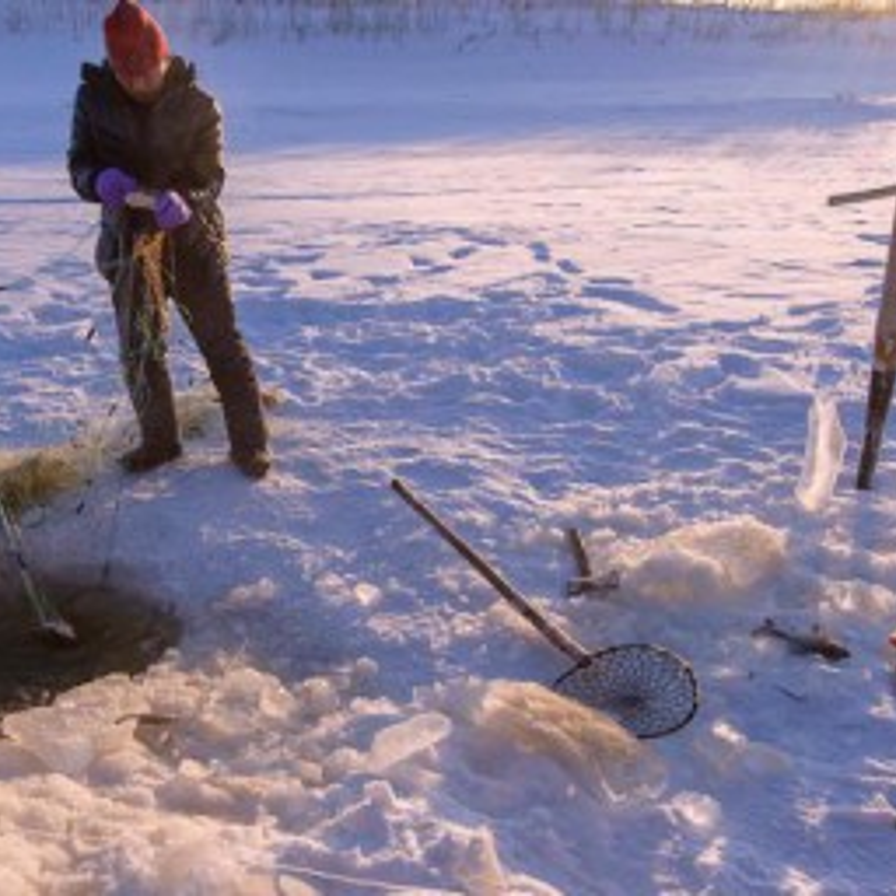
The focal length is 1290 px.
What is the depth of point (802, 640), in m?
3.781
